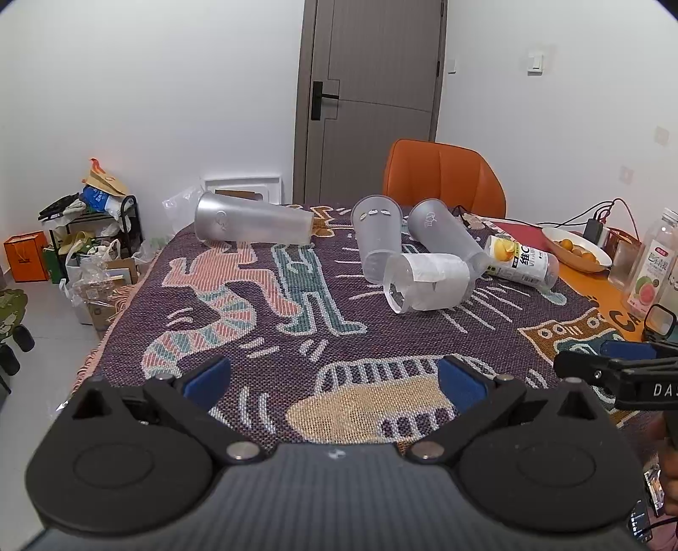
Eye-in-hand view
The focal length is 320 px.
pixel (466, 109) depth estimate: 1.44 metres
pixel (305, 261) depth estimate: 0.45 metres
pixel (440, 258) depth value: 0.36 metres
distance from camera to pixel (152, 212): 1.67 metres
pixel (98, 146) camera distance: 1.37 metres
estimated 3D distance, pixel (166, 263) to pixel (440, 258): 0.39 metres
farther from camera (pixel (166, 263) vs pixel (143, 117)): pixel (143, 117)
